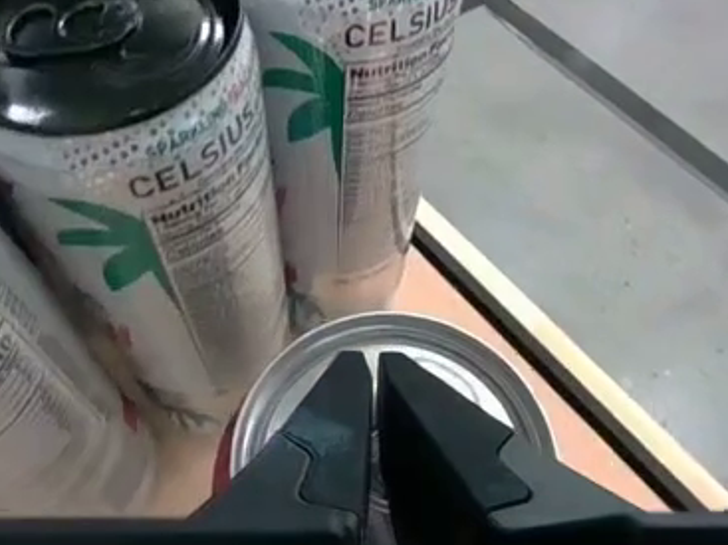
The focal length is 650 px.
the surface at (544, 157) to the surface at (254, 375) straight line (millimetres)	1365
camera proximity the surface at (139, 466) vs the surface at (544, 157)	surface at (139, 466)
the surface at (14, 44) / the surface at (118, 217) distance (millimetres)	35
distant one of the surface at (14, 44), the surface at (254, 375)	surface at (254, 375)
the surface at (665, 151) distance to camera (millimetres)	1484
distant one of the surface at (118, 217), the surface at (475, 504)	surface at (118, 217)
